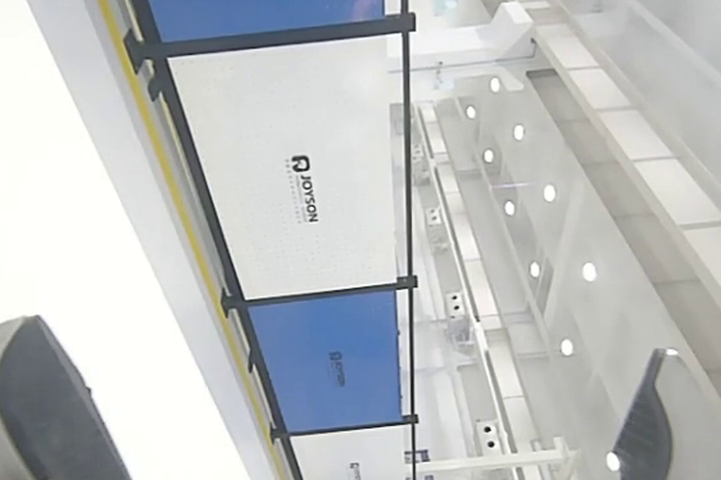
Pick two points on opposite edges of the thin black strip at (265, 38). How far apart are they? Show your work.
Physical size ~ 85.9 cm
Endpoints: (134, 54), (416, 21)
Apparent size = sqrt((416 - 134)**2 + (54 - 21)**2) = 284 px
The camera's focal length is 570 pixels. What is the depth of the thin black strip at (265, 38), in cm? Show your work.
Depth = focal length * physical size / apparent size = 570 * 85.9 / 284 = 172.4 cm
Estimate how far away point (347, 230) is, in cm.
207.4
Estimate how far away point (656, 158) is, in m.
4.082
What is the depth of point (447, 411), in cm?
486.0
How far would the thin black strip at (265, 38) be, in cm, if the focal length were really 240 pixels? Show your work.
Depth = focal length * physical size / apparent size = 240 * 85.9 / 284 = 72.6 cm
